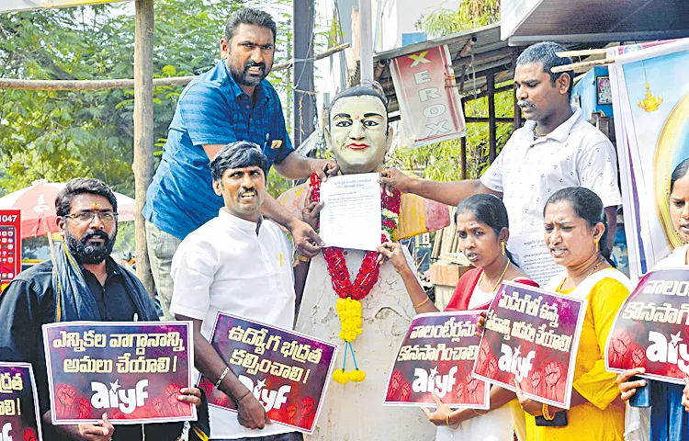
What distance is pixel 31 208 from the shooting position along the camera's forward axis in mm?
13023

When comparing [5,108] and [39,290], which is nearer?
[39,290]

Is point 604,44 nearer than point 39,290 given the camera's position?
No

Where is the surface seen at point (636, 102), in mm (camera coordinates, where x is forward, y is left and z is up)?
(3705, -1287, 521)

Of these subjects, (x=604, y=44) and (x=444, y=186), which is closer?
(x=444, y=186)

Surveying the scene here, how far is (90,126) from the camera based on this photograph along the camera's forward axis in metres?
14.1

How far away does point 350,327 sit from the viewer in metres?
4.18

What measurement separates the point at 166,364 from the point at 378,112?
1741 millimetres

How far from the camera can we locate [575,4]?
5453mm

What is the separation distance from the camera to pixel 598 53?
3.58 m

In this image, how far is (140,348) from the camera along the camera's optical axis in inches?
129

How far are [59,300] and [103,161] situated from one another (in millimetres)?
11282

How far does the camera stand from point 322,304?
424 cm

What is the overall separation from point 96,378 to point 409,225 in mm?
1848

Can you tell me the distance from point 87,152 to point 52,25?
6.98 feet

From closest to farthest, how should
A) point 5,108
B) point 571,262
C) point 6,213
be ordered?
point 571,262 < point 6,213 < point 5,108

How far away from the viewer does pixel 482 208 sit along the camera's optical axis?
147 inches

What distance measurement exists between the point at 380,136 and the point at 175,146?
107 cm

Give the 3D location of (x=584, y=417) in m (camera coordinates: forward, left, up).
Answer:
(3.26, -0.93, -0.76)

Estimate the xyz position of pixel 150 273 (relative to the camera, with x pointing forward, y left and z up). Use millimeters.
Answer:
(5723, 1324, -360)

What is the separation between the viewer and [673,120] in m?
3.64

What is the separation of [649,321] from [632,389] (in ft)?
0.82

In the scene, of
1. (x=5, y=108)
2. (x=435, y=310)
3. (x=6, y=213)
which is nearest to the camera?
(x=435, y=310)
